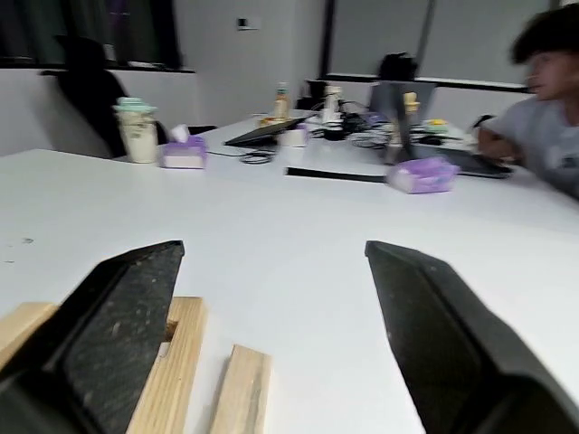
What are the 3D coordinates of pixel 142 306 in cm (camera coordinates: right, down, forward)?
(-3.8, 2.0, 7.3)

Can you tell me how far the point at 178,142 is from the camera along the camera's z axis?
26.93 inches

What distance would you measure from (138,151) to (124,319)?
732 mm

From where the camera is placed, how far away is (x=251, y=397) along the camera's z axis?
0.185m

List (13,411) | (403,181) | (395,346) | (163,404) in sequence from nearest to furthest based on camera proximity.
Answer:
1. (13,411)
2. (395,346)
3. (163,404)
4. (403,181)

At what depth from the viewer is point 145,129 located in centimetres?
66.5

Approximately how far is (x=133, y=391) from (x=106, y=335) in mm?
19

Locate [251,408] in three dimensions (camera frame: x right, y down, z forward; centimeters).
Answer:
(-2.3, 11.5, 17.9)

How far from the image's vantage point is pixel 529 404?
4.5 cm

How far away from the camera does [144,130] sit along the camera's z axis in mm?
664

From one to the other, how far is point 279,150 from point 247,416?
78.3 centimetres

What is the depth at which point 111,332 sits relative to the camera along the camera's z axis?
0.060 metres

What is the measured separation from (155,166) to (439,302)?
29.35 inches

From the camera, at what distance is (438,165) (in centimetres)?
58.7

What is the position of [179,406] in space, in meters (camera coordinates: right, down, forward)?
(-0.068, 0.111, 0.175)

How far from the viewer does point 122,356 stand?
0.064 metres

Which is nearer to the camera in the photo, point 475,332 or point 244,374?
point 475,332

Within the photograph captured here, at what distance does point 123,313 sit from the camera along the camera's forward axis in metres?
0.065

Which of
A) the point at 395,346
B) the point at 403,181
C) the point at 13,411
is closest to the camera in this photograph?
the point at 13,411

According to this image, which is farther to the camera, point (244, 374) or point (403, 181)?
point (403, 181)

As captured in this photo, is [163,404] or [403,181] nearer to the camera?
[163,404]

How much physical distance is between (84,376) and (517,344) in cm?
8.4

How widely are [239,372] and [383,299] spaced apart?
0.503 ft
